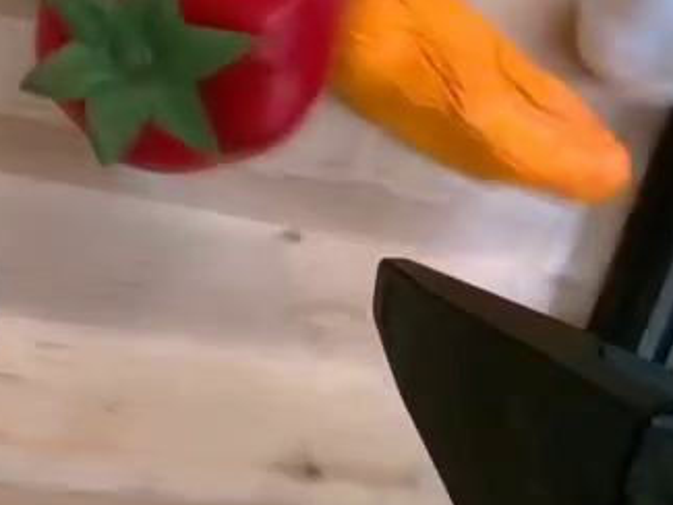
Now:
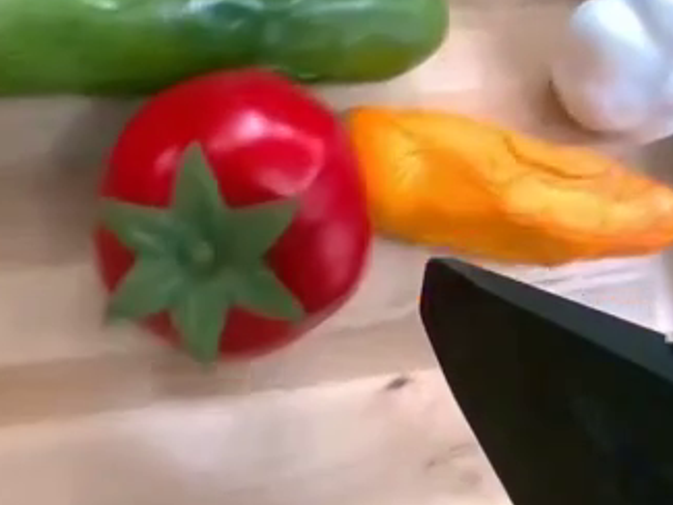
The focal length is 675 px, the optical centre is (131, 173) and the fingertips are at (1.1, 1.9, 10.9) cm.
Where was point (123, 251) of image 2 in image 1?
[59, 25]
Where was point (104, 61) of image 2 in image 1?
out of view
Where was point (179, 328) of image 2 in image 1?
[90, 122]
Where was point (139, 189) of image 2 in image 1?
out of view
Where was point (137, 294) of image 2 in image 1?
[60, 75]
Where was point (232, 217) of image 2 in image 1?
[181, 30]
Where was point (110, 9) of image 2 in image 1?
out of view
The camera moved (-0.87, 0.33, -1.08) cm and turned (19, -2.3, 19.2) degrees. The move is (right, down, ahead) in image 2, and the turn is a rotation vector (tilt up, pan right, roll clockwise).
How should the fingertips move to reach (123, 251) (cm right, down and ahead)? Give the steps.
Match in image 1: (59, 25)
Lens distortion: small
With the camera's turn undone = (59, 25) rotated by (-19, 2.3, -19.2) degrees = (80, 274)
Parallax in x = 80 - 123 = -43 px
Pixels from centre = 80 - 131 = -51 px
Depth = (focal length · move right - pixels from centre · move ahead) / parallax = (675 · (-0.87) - (-51) · (-1.08)) / (-43) = (-587.25 - 55.08) / (-43) = -642.33 / (-43) = 14.9 cm
Right of the camera = (x - centre x) · depth / focal length = (123 - 131) · 14.9 / 675 = -0.2 cm
Down from the camera = (y - centre y) · depth / focal length = (251 - 173) · 14.9 / 675 = 1.7 cm
Offset = (right, down, depth) - fingertips = (-0.2, 1.7, 14.9) - (1.1, 1.9, 10.9) = (-1.3, -0.2, 4.0) cm
Between the fingers? no
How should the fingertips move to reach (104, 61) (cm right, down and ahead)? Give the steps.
Match in image 1: out of view, so can't triangulate
Depth by eye ≈ 17.8 cm
Right of the camera = (x - centre x) · depth / focal length = (104 - 131) · 17.8 / 675 = -0.7 cm
Down from the camera = (y - centre y) · depth / focal length = (61 - 173) · 17.8 / 675 = -3.0 cm
Offset = (right, down, depth) - fingertips = (-0.7, -3.0, 17.8) - (1.1, 1.9, 10.9) = (-1.8, -4.9, 6.9) cm
Between the fingers? no
